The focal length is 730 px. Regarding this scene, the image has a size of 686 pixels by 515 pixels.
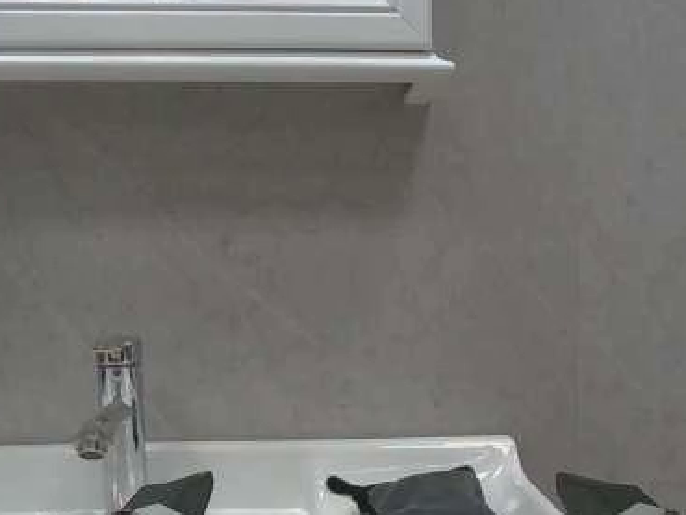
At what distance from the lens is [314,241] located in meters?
0.791

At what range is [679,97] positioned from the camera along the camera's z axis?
81.7 centimetres

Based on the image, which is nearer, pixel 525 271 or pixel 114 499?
pixel 114 499

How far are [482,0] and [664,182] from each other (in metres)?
0.285

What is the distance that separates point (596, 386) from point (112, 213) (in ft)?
1.856

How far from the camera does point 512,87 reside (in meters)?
0.806

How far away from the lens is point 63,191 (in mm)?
777

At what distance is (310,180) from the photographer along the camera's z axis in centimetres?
79.1

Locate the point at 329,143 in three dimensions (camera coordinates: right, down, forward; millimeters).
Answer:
(-15, -122, 793)

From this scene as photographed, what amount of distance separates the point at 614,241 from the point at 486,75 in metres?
0.233

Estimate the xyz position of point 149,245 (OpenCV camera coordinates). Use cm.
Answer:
(-20.7, -1.2, 78.1)

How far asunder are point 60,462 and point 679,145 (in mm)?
759

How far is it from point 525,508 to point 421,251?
0.291m

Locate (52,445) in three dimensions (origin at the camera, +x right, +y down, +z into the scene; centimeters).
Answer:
(-31.1, 20.2, 76.3)

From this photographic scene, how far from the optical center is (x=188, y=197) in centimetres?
78.4

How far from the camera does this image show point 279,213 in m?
0.789

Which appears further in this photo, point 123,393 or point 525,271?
point 525,271

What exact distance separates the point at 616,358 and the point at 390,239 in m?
0.290

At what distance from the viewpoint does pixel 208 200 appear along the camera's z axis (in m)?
0.785

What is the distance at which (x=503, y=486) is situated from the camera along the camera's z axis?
0.719 metres

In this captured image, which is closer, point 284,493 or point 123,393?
point 123,393
